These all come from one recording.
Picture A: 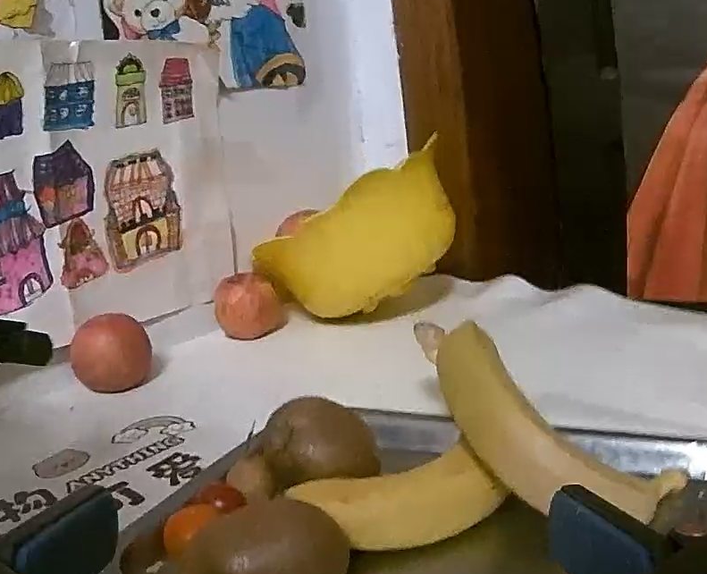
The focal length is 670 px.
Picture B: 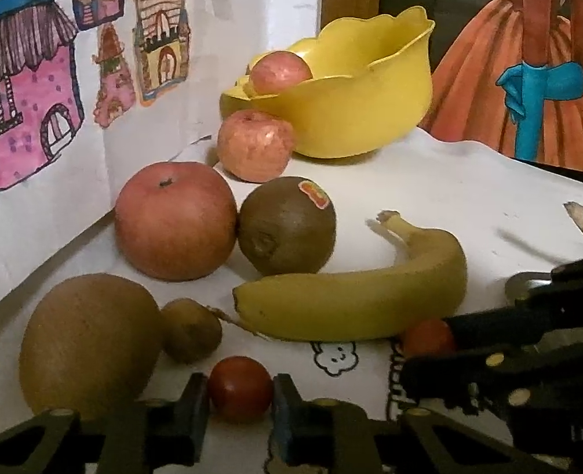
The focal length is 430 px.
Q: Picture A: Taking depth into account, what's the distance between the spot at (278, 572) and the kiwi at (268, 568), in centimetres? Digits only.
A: 0.4
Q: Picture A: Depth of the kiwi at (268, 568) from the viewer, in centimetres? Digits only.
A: 22.4
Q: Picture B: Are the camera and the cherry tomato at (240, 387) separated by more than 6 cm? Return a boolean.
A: True
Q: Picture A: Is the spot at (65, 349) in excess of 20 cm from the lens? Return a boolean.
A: True
